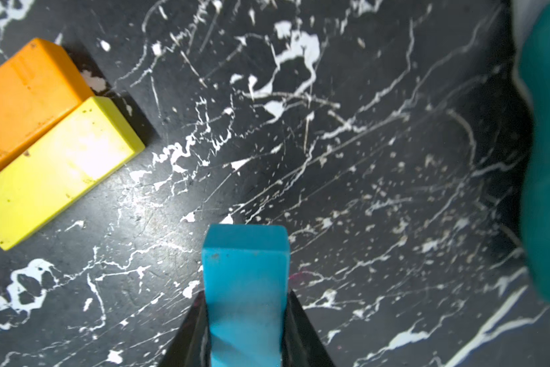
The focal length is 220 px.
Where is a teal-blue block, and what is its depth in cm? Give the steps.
Location: (244, 252)
Edge pixels: (205, 297), (286, 297)
Apparent span = 286 - 205 = 81 px
Real span: about 2.8 cm
Depth = focal length * real span / apparent span = 220 * 2.8 / 81 = 7.6 cm
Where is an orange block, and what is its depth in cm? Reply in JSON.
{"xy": [30, 93], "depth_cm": 9.9}
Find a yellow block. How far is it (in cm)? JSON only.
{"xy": [92, 142], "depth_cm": 10.5}
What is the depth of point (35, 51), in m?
0.095
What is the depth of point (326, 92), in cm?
11.5
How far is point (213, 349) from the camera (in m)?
0.071
